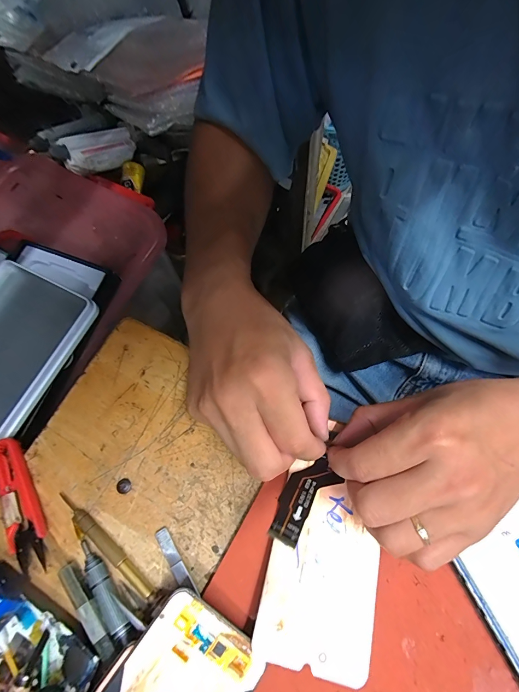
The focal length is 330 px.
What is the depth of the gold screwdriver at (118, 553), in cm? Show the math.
Opposite edges: (60, 495), (162, 601)
True size parallel to the image plane ≈ 10.1 cm
Size in the image = sqrt((162 - 60)^2 + (601 - 495)^2) = 147 px
Distance = focal length * true size / size in the image = 330 * 10.1 / 147 = 22.7 cm
